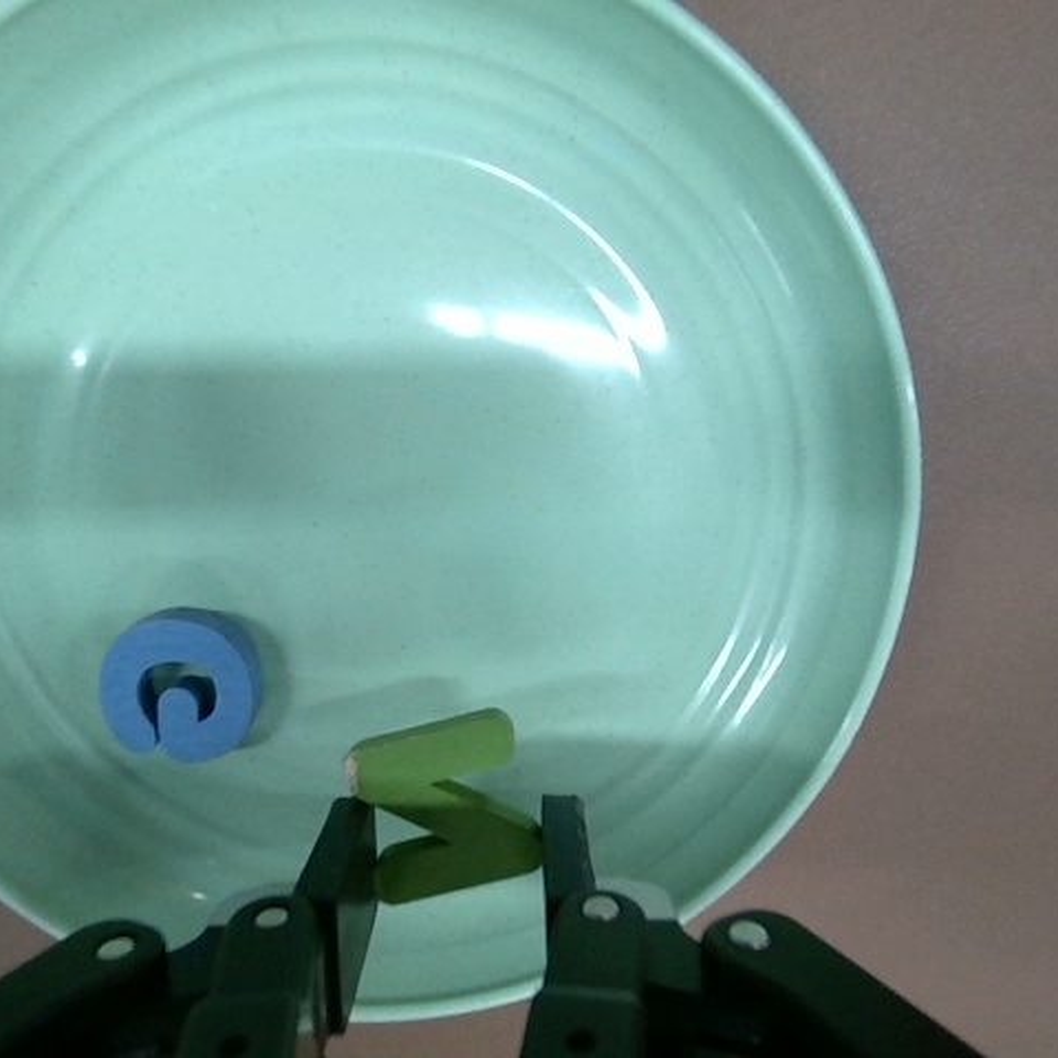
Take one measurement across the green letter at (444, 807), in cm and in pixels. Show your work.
Real span ≈ 3.0 cm
Endpoints: (424, 726), (465, 888)
Span in pixels = √((465 − 424)² + (888 − 726)²) = 167 px
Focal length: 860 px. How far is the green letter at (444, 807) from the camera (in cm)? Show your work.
Depth = focal length × real span ÷ span in pixels = 860 × 3.0 ÷ 167 = 15.4 cm
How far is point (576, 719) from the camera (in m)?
0.180
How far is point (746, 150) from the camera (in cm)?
14.5
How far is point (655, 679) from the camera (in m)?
0.178
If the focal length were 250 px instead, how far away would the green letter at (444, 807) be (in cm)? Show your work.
Depth = focal length × real span ÷ span in pixels = 250 × 3.0 ÷ 167 = 4.5 cm
